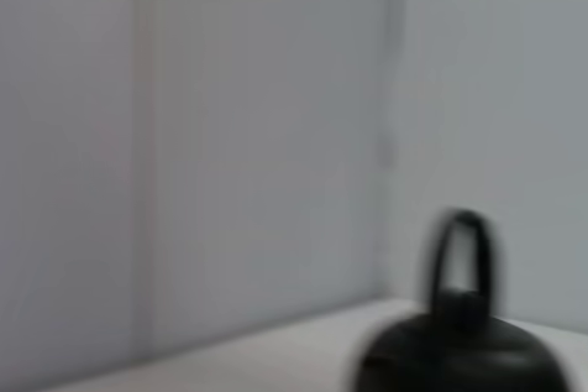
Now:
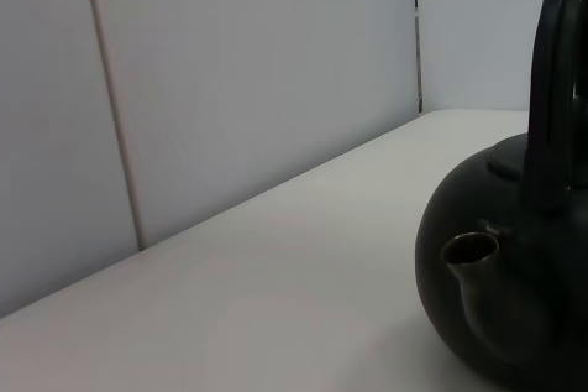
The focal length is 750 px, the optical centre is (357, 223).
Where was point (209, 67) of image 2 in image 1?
[222, 232]
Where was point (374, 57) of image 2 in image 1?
[351, 245]
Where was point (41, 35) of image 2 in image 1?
[112, 192]
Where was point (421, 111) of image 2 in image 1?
[381, 296]
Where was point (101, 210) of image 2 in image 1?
[120, 326]
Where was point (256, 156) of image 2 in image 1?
[243, 306]
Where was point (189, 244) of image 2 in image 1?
[179, 364]
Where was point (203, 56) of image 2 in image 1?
[219, 223]
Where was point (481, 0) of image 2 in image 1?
[442, 216]
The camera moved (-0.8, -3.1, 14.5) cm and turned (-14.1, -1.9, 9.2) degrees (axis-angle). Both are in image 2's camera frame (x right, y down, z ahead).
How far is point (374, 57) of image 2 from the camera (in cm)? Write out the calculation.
In image 1: (351, 245)
Lens distortion: small
Without the rotation = (351, 245) rotated by (14.1, 1.9, -9.2) degrees = (365, 57)
Parallax in x = 365 - 374 = -9 px, too small to triangulate
Estimated depth ≈ 70.5 cm
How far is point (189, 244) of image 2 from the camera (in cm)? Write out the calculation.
In image 1: (179, 364)
Lens distortion: small
Without the rotation = (179, 364) rotated by (14.1, 1.9, -9.2) degrees = (218, 202)
Parallax in y = 202 - 244 = -42 px
Pixels from centre = 202 - 223 = -21 px
Depth = (focal length · move down - pixels from centre · move ahead) / parallax = (750 · (-3.1) - (-21) · 14.5) / (-42) = (-2325 - (-304.5)) / (-42) = -2020.5 / (-42) = 48.1 cm
